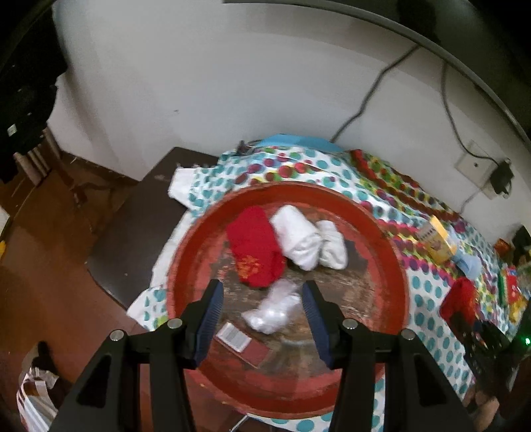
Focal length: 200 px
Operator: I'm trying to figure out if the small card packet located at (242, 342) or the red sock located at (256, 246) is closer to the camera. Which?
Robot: Should be the small card packet.
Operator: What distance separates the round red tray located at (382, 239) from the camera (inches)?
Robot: 10.9 inches from the camera.
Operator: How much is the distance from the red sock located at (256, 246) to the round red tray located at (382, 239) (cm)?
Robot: I get 19.7 centimeters.
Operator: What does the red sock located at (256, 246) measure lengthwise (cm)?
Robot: It measures roughly 9.9 centimeters.
